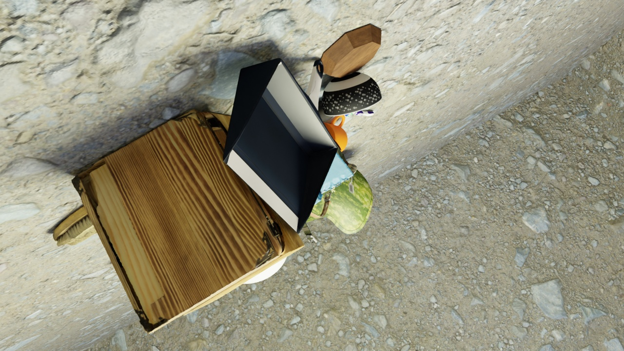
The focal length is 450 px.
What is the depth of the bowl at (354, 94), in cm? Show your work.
Edges: (319, 105), (379, 87)
Physical size parallel to the image plane ≈ 12.4 cm
Size in pixels = sqrt((379 - 319)^2 + (105 - 87)^2) = 63 px
Depth = focal length * physical size / size in pixels = 450 * 12.4 / 63 = 88.6 cm
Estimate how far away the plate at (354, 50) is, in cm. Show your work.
Edges: (325, 74), (379, 27)
Physical size parallel to the image plane ≈ 12.9 cm
Size in pixels = sqrt((379 - 325)^2 + (74 - 27)^2) = 72 px
Depth = focal length * physical size / size in pixels = 450 * 12.9 / 72 = 80.6 cm
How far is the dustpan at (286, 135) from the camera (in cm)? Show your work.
Edges: (274, 59), (297, 232)
Physical size parallel to the image plane ≈ 28.5 cm
Size in pixels = sqrt((297 - 274)^2 + (232 - 59)^2) = 175 px
Depth = focal length * physical size / size in pixels = 450 * 28.5 / 175 = 73.3 cm
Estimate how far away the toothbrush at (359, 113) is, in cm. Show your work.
Edges: (344, 114), (373, 114)
Physical size parallel to the image plane ≈ 7.8 cm
Size in pixels = 373 - 344 = 29 px
Depth = focal length * physical size / size in pixels = 450 * 7.8 / 29 = 121.0 cm
